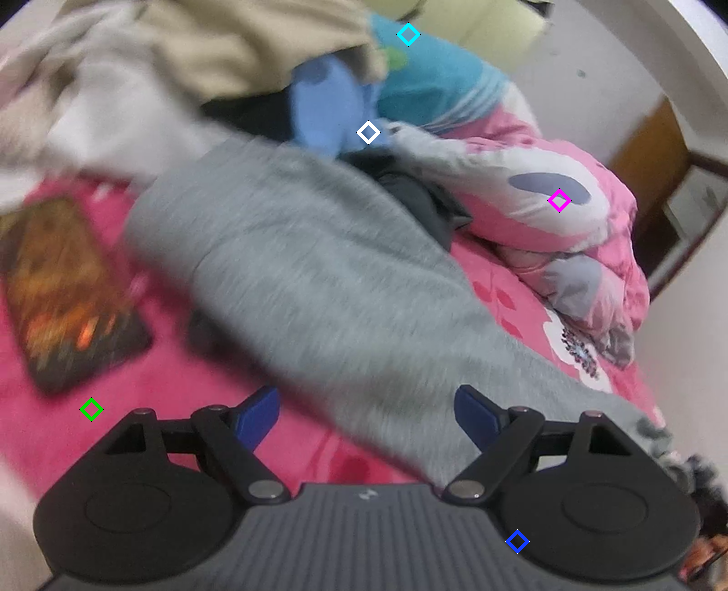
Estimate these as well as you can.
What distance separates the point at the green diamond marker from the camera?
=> About 4.5 inches from the camera.
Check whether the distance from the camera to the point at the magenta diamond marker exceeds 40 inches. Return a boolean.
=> false
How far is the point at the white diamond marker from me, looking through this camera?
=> 18.3 inches.
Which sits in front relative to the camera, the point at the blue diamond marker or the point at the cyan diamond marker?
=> Pretty sure it's the point at the blue diamond marker.
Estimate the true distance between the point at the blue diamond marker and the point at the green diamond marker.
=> ~6.6 inches
